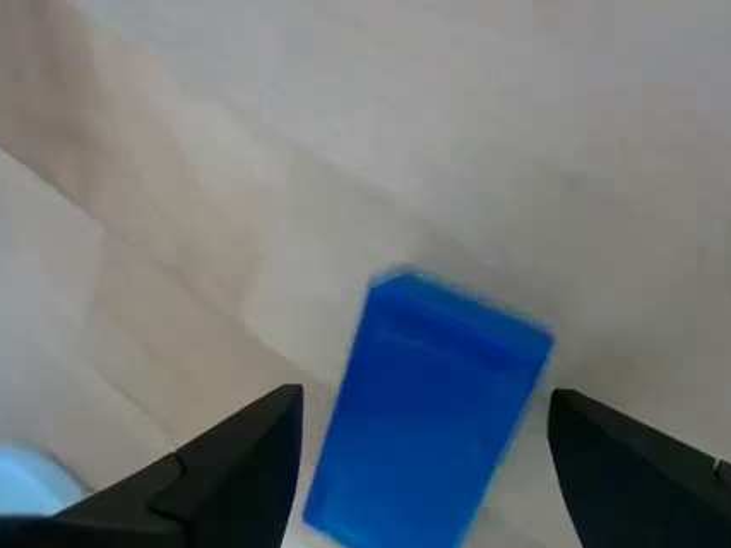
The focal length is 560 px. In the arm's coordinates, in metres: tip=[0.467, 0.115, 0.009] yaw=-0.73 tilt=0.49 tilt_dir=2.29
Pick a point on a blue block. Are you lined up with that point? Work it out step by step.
Blue block: at (430, 427)
Spot straight below the gripper: (424, 410)
Gap right in the image ≈ 0.003 m
Gap up in the image ≈ 0.000 m
Image right, in the arm's axes = (cos(yaw), sin(yaw)) = (cos(-0.73), sin(-0.73)) = (0.745, -0.667)
Image up, in the arm's axes = (-sin(yaw), cos(yaw)) = (0.667, 0.745)
Move = gap right × image right + gap up × image up = 0.003 × (0.745, -0.667) + 0.000 × (0.667, 0.745) = (0.002, -0.002) m
New position = tip + move = (0.467, 0.115) + (0.002, -0.002) = (0.469, 0.113) m
Distance to move = √(0.002² + (-0.002)²) = 0.003 m
Lined up (within 0.02 m)? 0.003 < 0.02, so yes
